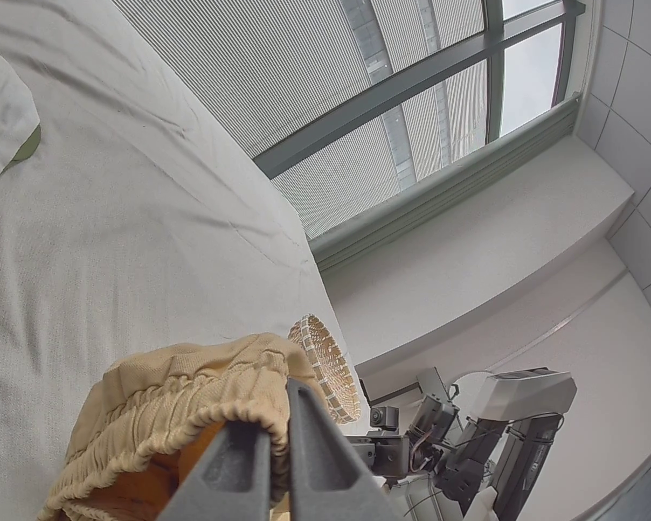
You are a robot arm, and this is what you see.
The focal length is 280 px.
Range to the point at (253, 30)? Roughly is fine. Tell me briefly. Depth: 90 centimeters.
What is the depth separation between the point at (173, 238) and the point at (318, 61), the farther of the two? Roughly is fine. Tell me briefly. Close to 71 centimeters.
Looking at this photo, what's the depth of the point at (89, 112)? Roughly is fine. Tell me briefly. The camera is 31 centimeters from the point at (89, 112).
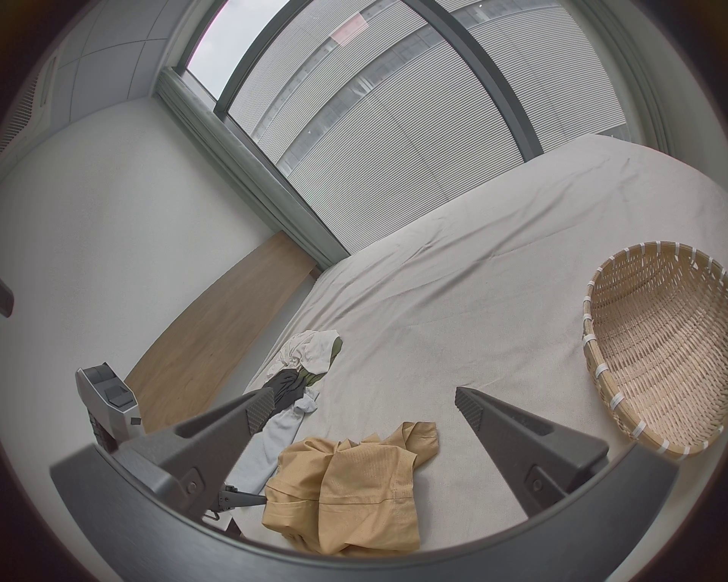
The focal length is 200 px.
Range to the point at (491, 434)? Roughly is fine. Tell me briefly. Depth: 6 centimeters.
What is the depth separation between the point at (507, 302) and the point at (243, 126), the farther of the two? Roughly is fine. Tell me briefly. Close to 76 centimeters.
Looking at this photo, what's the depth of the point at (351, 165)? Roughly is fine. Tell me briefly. The camera is 110 centimeters from the point at (351, 165).
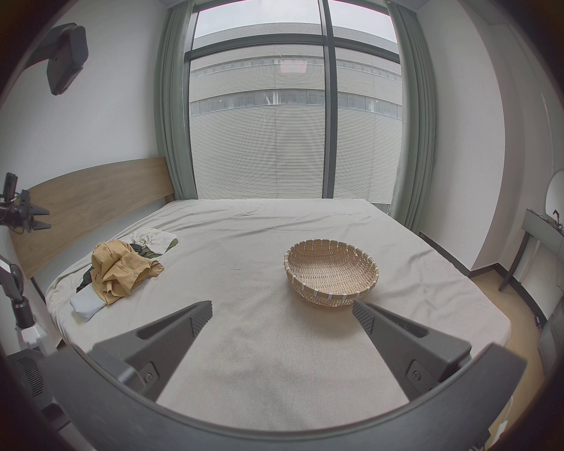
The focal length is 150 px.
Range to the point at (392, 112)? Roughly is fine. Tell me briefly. Depth: 102 centimeters.
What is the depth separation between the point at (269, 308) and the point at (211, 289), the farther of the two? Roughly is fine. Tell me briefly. Close to 6 centimeters.
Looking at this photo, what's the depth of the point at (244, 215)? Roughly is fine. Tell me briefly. The camera is 98 centimeters from the point at (244, 215).
